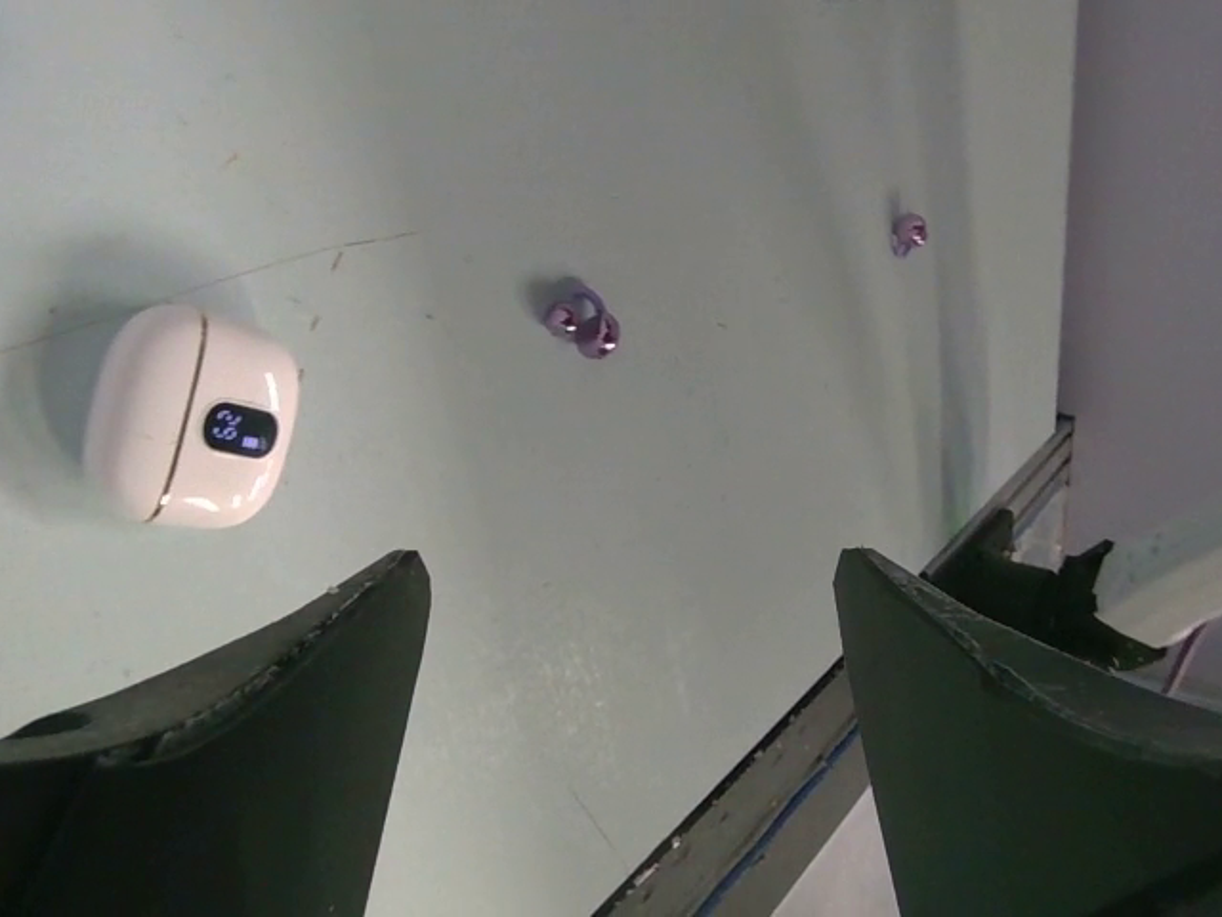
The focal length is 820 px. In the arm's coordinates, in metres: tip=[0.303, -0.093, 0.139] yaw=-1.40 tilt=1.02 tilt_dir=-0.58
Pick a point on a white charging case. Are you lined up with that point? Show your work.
White charging case: pixel (191, 411)
Spot straight below the gripper: (293, 467)
Error right in the picture ≈ -0.034 m
Error up in the picture ≈ 0.022 m
Picture right, in the arm's axes = (cos(yaw), sin(yaw)) = (cos(-1.40), sin(-1.40)) = (0.170, -0.985)
Picture up, in the arm's axes = (-sin(yaw), cos(yaw)) = (0.985, 0.170)
Move = error right * picture right + error up * picture up = -0.034 * (0.170, -0.985) + 0.022 * (0.985, 0.170) = (0.016, 0.037) m
New position = tip + move = (0.303, -0.093) + (0.016, 0.037) = (0.319, -0.056) m
Distance to move = sqrt(0.016^2 + 0.037^2) = 0.040 m
Lined up (within 0.02 m)? 0.040 >= 0.02, so no
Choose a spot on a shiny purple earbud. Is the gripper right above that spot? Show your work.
Shiny purple earbud: pixel (581, 319)
Spot straight below the gripper: (293, 467)
Error right in the picture ≈ 0.112 m
Error up in the picture ≈ 0.039 m
Picture right, in the arm's axes = (cos(yaw), sin(yaw)) = (cos(-1.40), sin(-1.40)) = (0.170, -0.985)
Picture up, in the arm's axes = (-sin(yaw), cos(yaw)) = (0.985, 0.170)
Move = error right * picture right + error up * picture up = 0.112 * (0.170, -0.985) + 0.039 * (0.985, 0.170) = (0.057, -0.104) m
New position = tip + move = (0.303, -0.093) + (0.057, -0.104) = (0.360, -0.197) m
Distance to move = sqrt(0.057^2 + (-0.104)^2) = 0.119 m
Lined up (within 0.02 m)? 0.119 >= 0.02, so no
